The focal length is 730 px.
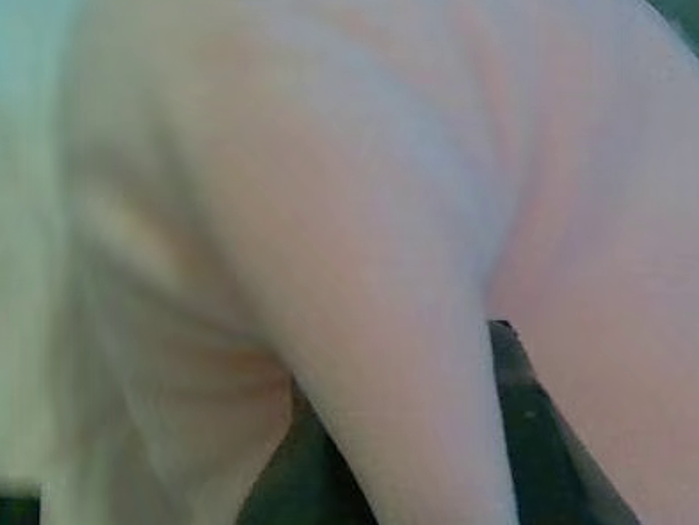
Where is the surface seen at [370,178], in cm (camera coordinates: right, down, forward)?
(0.2, -0.8, 7.1)

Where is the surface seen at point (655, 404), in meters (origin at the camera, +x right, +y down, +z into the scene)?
(0.048, 0.022, 0.113)

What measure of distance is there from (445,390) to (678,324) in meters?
0.076

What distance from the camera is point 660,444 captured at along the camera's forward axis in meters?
0.110

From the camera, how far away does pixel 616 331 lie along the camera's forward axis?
11.7cm

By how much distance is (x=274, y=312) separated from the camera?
0.064 m

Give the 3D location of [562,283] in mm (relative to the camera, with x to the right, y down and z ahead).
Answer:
(35, 4, 118)

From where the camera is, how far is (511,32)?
11.9 cm

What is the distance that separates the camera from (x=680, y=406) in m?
0.114

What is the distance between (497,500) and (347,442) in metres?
0.013

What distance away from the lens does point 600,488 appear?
6.2 cm

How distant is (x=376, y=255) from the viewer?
67mm

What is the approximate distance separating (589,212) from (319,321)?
7.7 centimetres

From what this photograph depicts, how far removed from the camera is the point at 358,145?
2.94 inches

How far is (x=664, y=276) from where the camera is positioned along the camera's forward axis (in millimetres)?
125

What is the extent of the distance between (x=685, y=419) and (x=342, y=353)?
7.6 centimetres

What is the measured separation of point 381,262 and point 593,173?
74mm
